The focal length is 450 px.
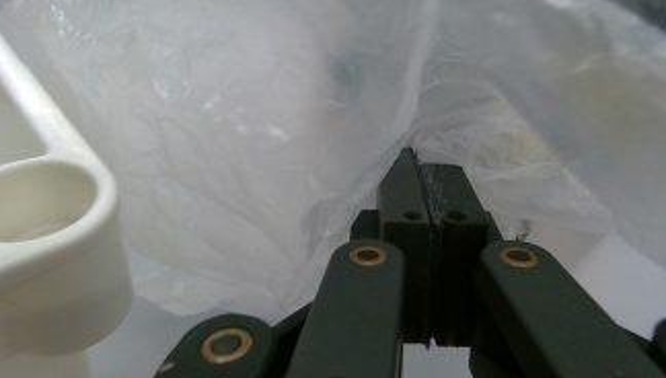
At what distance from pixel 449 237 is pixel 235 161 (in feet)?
0.331

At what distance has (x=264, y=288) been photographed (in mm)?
145

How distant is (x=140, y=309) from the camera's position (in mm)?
134

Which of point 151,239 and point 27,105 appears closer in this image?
point 27,105

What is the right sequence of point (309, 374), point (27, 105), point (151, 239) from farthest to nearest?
1. point (151, 239)
2. point (27, 105)
3. point (309, 374)

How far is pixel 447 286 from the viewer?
0.084m

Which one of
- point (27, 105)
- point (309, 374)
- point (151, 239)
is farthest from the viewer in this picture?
point (151, 239)

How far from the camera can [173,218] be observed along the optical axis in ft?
0.517

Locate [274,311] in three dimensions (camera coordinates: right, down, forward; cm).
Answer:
(-1.7, 3.7, 13.9)

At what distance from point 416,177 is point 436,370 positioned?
68 millimetres

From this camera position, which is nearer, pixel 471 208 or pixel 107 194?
pixel 107 194

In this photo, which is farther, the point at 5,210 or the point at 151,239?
the point at 151,239

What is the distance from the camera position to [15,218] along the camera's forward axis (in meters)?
0.065

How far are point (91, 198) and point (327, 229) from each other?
88 millimetres

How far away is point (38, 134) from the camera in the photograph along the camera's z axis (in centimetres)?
7.3

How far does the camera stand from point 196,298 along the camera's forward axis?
0.140 meters

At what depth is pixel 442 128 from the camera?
0.147 meters

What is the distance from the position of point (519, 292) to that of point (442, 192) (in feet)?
0.113

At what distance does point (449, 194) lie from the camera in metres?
0.094

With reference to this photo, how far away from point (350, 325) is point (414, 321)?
1.14 inches

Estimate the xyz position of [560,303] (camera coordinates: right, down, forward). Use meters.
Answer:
(0.032, 0.016, 0.061)

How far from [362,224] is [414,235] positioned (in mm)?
17

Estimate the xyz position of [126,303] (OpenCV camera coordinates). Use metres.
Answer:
(-0.032, 0.018, 0.073)
